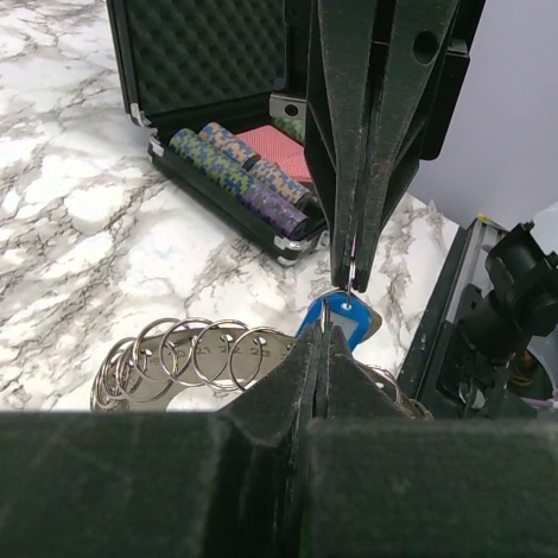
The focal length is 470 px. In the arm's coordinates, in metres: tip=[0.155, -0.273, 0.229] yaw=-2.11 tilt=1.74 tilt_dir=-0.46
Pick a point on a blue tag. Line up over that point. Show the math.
Blue tag: pixel (349, 314)
Where the gripper would land: below the picture
Offset right in the picture ≈ 0.008 m
Offset up in the picture ≈ 0.013 m
Picture right, in the arm's axes = (cos(yaw), sin(yaw)) = (cos(-2.11), sin(-2.11)) = (-0.513, -0.858)
Picture up, in the arm's axes = (-sin(yaw), cos(yaw)) = (0.858, -0.513)
Move = offset right × picture right + offset up × picture up = 0.008 × (-0.513, -0.858) + 0.013 × (0.858, -0.513) = (0.007, -0.014) m
Target = tip + move = (0.155, -0.273) + (0.007, -0.014) = (0.162, -0.287) m
Distance to move = √(0.007² + (-0.014)²) = 0.016 m
Lined up to begin with (within 0.02 m)? 0.016 < 0.02, so yes
